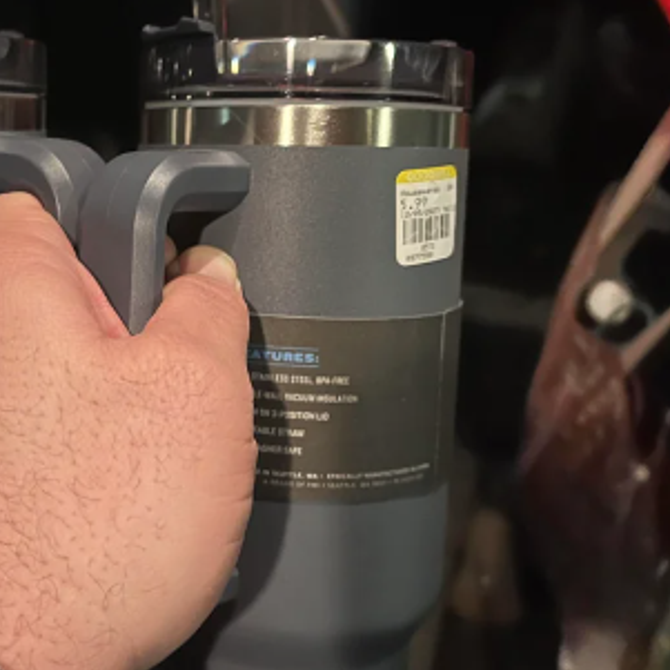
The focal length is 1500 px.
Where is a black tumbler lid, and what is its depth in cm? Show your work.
Position in the image: (301, 67)
Edge pixels: (145, 63), (470, 74)
Size in the image = √((470 − 145)² + (74 − 63)²) = 325 px
Actual size ≈ 10.0 cm
Distance = focal length × actual size / size in the image = 1500 × 10.0 / 325 = 46.2 cm
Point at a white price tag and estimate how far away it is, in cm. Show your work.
Position in the image: (426, 214)
Edge pixels: (421, 263), (430, 168)
Size in the image = √((430 − 421)² + (263 − 168)²) = 95 px
Actual size ≈ 3.0 cm
Distance = focal length × actual size / size in the image = 1500 × 3.0 / 95 = 47.4 cm
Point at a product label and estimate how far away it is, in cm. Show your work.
Position in the image: (352, 406)
Edge pixels: (257, 428), (455, 383)
Size in the image = √((455 − 257)² + (428 − 383)²) = 203 px
Actual size ≈ 6.3 cm
Distance = focal length × actual size / size in the image = 1500 × 6.3 / 203 = 46.6 cm
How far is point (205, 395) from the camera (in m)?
0.39
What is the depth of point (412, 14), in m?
0.56
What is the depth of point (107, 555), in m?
0.38
